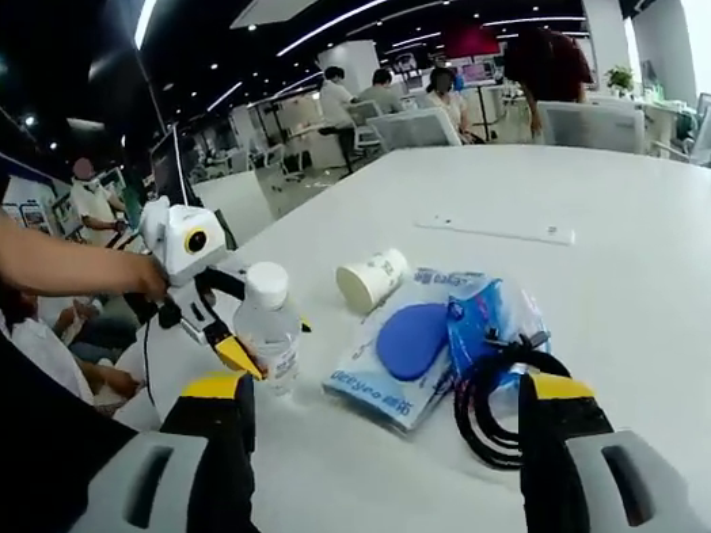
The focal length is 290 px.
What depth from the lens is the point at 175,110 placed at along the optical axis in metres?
4.378

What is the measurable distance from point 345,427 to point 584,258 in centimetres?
39.9

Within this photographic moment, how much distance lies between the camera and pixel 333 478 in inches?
8.72

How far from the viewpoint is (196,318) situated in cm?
23.7

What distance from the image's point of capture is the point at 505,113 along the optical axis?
3.429 metres

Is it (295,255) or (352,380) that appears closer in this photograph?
(352,380)

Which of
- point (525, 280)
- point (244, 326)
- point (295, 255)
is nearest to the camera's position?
point (244, 326)

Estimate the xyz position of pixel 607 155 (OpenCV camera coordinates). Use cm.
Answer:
(78.1, -34.0, 58.9)

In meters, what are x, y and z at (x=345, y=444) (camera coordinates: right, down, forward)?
(-0.014, 0.180, 0.251)

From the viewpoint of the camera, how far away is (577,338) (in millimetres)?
245

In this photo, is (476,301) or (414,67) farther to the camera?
(414,67)

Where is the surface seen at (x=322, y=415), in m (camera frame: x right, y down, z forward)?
(-0.039, 0.165, 0.287)

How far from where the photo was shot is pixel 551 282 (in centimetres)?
32.5

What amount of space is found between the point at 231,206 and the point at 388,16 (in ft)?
15.873

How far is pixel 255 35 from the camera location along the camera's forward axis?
3.404 m

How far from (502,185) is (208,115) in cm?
625.4

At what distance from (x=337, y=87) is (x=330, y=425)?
356.0 centimetres

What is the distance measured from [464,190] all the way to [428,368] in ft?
1.625

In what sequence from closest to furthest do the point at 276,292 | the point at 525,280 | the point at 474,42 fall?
1. the point at 276,292
2. the point at 525,280
3. the point at 474,42

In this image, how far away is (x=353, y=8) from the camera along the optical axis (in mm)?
3170

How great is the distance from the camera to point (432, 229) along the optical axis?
0.533 meters

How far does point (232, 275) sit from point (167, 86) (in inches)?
222.05

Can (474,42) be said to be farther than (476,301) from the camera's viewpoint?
Yes
